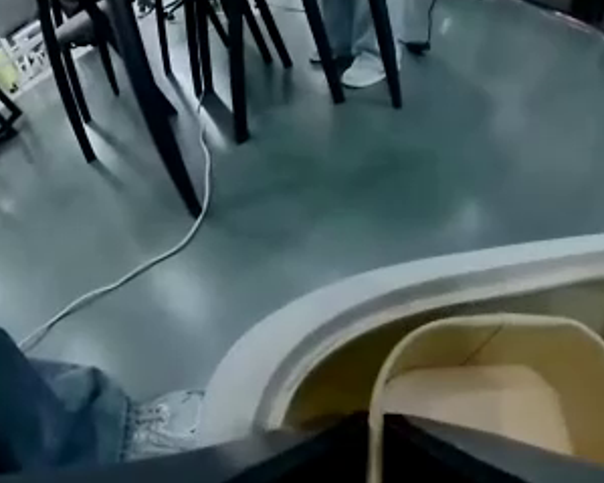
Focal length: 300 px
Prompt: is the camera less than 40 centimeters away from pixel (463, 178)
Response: no

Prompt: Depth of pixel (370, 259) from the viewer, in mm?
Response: 657 millimeters

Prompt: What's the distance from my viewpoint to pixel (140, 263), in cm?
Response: 78.2 centimeters

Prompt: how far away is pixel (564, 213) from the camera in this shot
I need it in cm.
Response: 61.6 centimeters

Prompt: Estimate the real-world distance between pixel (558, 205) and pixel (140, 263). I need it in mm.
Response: 1111 millimeters

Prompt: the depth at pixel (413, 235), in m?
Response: 0.672 meters

